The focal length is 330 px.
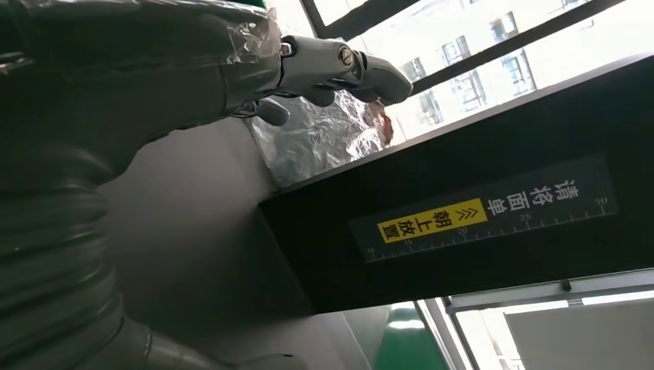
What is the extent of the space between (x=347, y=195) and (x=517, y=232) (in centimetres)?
14.4

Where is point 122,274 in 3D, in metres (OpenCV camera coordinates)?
(-0.137, 0.057, 0.218)

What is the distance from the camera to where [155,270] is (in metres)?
0.238

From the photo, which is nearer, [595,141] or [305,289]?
[595,141]

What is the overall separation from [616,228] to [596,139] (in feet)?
0.219

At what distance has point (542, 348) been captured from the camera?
2272mm

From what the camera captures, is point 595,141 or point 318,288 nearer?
point 595,141

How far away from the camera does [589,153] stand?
223 millimetres

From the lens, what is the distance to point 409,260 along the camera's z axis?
1.003ft

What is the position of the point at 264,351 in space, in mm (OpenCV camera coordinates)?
(-59, 151, 303)

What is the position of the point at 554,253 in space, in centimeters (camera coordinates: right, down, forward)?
(17.4, 5.1, 25.3)

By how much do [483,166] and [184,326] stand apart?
10.07 inches

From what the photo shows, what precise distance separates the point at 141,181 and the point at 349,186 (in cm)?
17.1

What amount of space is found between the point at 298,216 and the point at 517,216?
0.645 ft

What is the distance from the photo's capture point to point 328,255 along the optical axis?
0.342 meters

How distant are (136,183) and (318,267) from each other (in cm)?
19.2

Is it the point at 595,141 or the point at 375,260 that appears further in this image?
the point at 375,260

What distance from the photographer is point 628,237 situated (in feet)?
0.756

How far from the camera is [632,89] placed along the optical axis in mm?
204

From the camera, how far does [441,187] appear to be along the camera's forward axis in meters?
0.272

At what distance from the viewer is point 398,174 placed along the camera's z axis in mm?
284
